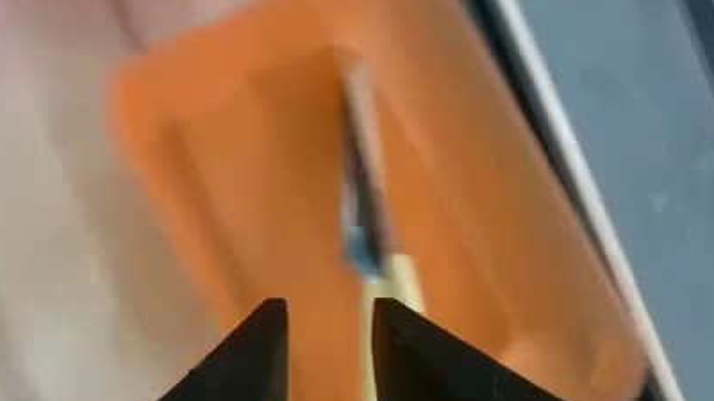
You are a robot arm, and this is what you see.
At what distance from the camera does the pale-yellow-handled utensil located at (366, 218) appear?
22.5 cm
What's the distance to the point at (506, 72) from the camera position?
28.6 cm
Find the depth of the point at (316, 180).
26.3 cm
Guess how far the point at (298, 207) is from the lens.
26.0 cm
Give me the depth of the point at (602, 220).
29.0 cm
